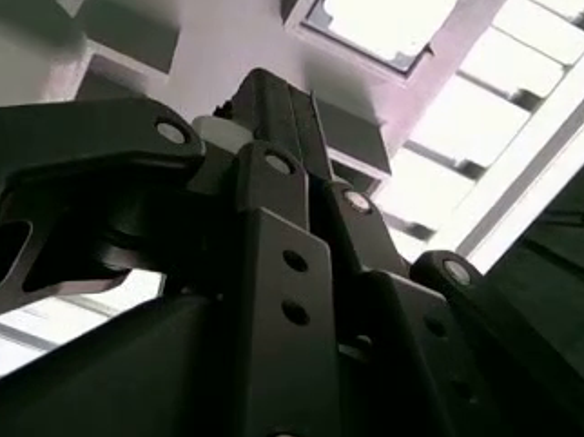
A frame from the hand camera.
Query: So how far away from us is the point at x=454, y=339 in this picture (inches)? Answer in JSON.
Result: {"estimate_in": 4}
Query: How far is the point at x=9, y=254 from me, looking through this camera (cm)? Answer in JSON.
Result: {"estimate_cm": 9}
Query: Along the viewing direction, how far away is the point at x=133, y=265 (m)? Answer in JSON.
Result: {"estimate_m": 0.11}
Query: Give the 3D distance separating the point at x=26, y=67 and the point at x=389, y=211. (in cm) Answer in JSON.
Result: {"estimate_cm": 23}
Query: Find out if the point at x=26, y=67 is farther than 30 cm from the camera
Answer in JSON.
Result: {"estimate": false}
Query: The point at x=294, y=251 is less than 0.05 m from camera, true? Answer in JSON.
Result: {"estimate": false}
